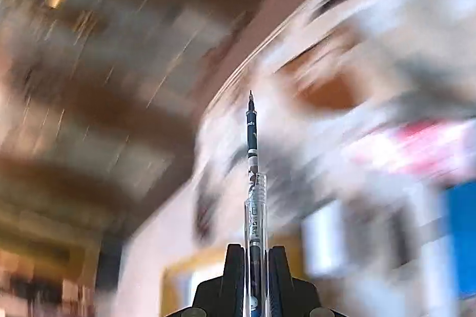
Distance between the box at pixel [181, 272] and the white block at pixel [324, 238] please
Roughly is fine.
Answer: about 254 mm
At what distance from the camera does the box at pixel [181, 272] appear? Roughly is fine.
Answer: about 404 mm
So which is further, the pink rose tube at pixel [432, 146] or the white block at pixel [324, 238]?
Answer: the white block
Give an estimate of the overall length of the white block at pixel [324, 238]. Roughly is fine.
Answer: about 50 mm
